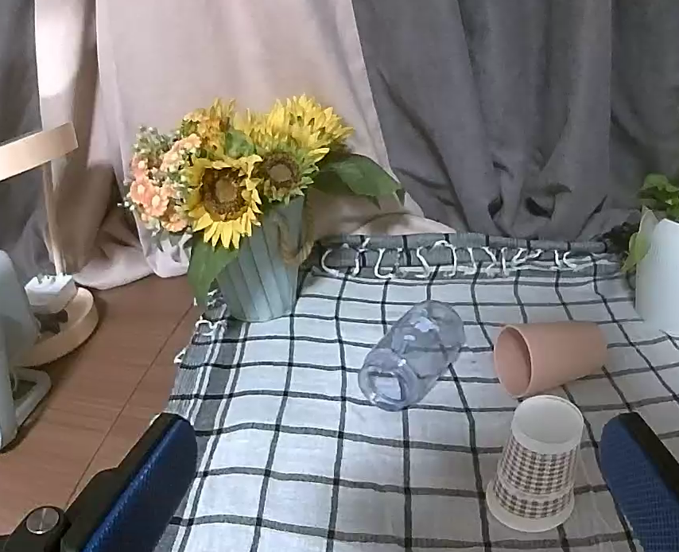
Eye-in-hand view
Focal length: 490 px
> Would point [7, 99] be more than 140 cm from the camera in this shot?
No.
